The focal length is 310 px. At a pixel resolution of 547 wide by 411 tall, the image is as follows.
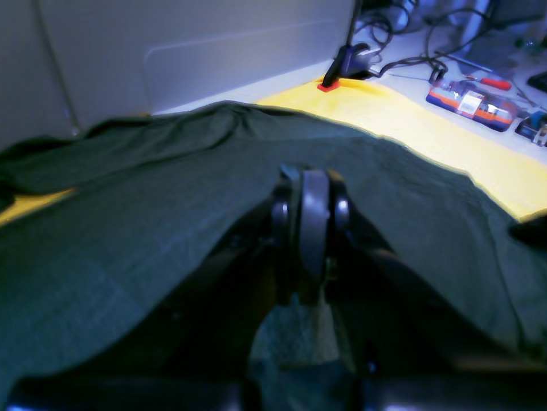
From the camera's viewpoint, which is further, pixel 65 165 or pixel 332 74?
pixel 332 74

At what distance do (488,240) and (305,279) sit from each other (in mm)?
429

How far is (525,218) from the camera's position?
45.5 cm

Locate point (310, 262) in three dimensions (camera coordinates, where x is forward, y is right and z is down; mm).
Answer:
(98, 12, 18)

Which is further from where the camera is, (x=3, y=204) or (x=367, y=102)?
(x=367, y=102)

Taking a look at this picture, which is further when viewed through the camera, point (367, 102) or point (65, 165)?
point (367, 102)

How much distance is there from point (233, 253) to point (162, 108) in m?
0.582

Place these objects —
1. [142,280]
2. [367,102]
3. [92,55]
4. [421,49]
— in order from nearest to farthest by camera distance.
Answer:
[142,280] < [92,55] < [367,102] < [421,49]

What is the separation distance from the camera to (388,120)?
658 mm

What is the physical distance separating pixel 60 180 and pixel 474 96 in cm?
85.0

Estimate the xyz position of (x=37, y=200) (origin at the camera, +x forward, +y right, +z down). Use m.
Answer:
(0.412, -0.290, -0.007)

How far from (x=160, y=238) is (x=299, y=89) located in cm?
51.5

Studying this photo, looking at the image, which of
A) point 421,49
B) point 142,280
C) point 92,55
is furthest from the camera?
point 421,49

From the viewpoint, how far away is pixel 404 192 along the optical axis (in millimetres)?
484

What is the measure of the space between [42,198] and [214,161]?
0.224 meters

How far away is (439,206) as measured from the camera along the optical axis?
0.462 metres

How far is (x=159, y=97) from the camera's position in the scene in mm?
581

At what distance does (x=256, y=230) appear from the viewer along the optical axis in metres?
0.091

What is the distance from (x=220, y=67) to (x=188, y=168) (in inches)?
10.19

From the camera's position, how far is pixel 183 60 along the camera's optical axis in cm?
57.0

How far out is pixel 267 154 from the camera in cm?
53.2

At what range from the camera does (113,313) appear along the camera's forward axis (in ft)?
1.029

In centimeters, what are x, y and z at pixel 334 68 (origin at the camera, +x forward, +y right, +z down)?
(77.2, 15.5, -34.6)
